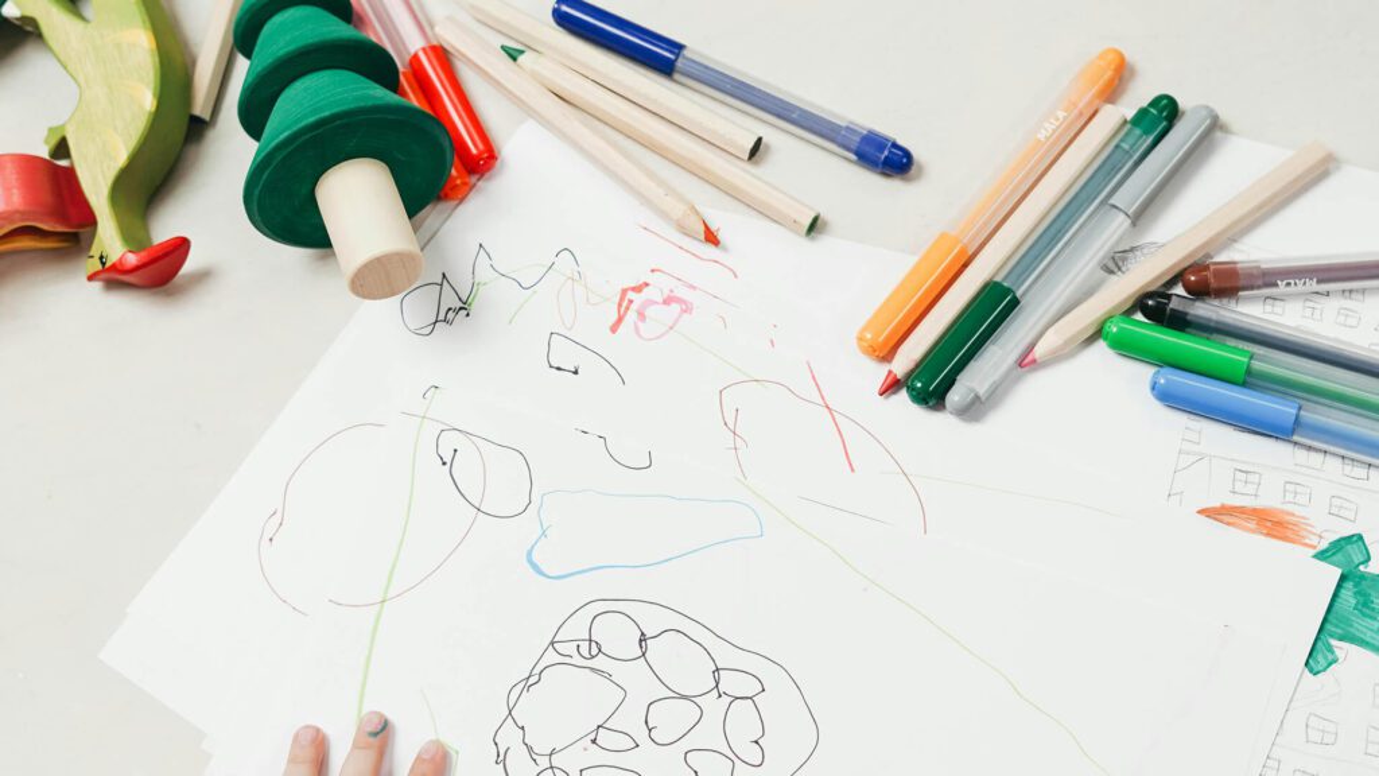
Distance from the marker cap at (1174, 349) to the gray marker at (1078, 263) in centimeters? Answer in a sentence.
The gray marker at (1078, 263) and the marker cap at (1174, 349) sit about 4.8 centimeters from each other.
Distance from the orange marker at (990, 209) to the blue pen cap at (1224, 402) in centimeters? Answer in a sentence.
The blue pen cap at (1224, 402) and the orange marker at (990, 209) sit about 11.0 centimeters from each other.
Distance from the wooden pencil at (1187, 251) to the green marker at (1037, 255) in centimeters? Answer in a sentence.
The green marker at (1037, 255) and the wooden pencil at (1187, 251) sit about 5.2 centimeters from each other.
